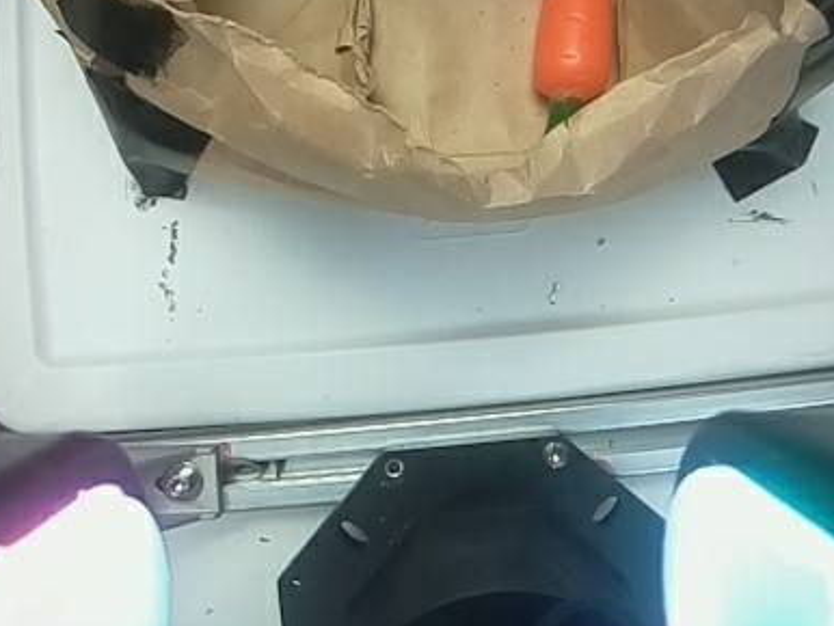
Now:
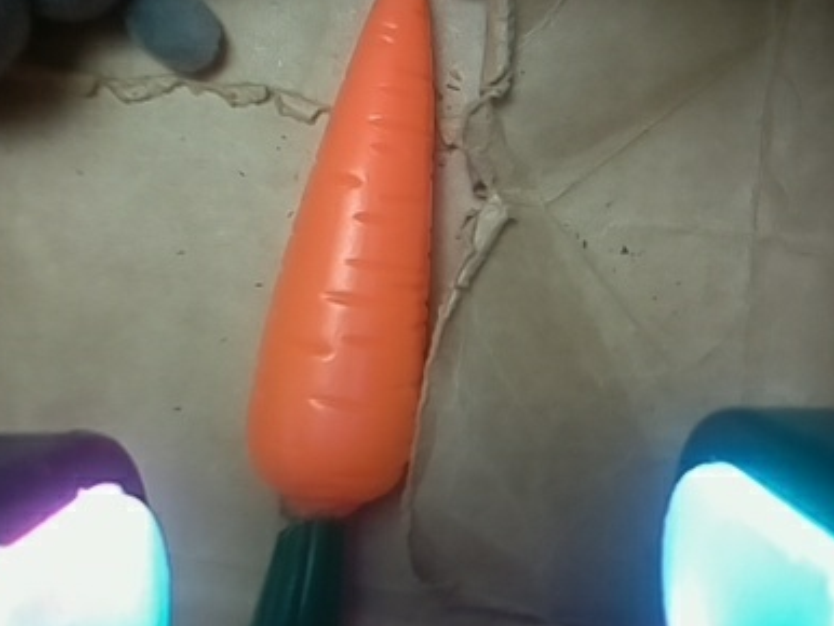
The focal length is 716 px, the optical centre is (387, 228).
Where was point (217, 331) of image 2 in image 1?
[508, 43]
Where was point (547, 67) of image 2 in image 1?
out of view
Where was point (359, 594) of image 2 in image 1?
hidden
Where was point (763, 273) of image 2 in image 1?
out of view
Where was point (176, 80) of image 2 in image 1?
out of view
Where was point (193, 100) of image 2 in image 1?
out of view
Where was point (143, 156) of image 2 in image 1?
out of view
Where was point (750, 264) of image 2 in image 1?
out of view
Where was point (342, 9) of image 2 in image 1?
out of view
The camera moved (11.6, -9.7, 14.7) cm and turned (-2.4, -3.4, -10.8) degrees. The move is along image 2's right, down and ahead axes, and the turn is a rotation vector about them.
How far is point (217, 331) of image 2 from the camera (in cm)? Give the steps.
Match in image 1: (508, 43)
Lens distortion: small
Without the rotation = (508, 43) rotated by (2.4, 3.4, 10.8) degrees = (590, 39)
Shift in x = 590 - 217 = 373 px
Pixels from centre = 590 - 387 = 203 px
Depth = (focal length × move right - pixels from centre × move ahead) / shift = (716 × 11.6 - 203 × 14.7) / 373 = (8305.6 - 2984.1) / 373 = 5321.5 / 373 = 14.3 cm
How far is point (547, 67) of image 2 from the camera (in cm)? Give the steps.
Match in image 1: out of view, so can't triangulate
Estimated depth ≈ 12.8 cm
